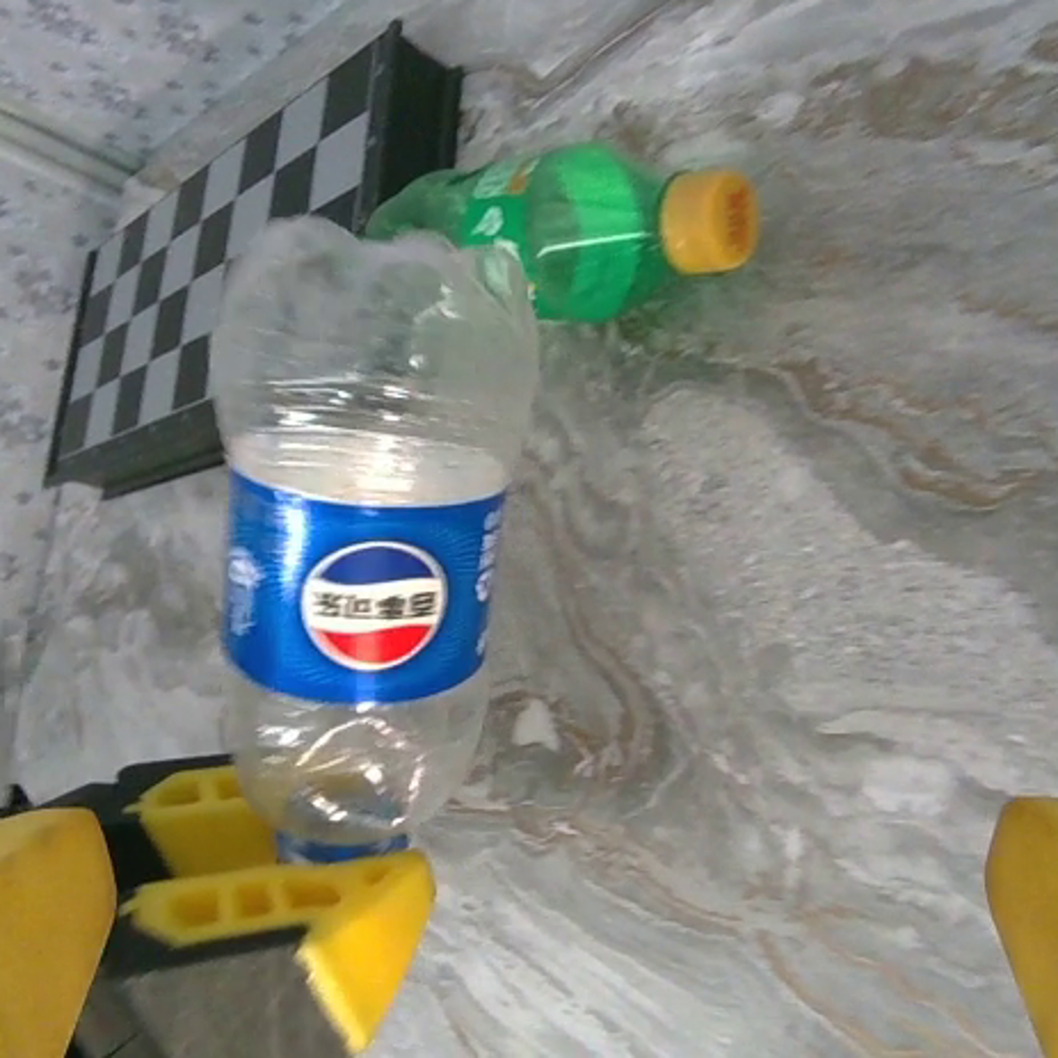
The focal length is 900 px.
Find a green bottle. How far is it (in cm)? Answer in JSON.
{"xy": [563, 231], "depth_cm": 29.0}
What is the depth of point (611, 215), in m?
0.284
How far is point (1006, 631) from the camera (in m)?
0.225
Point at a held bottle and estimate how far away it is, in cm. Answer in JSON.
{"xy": [364, 590], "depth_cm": 16.8}
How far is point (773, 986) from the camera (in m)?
0.246
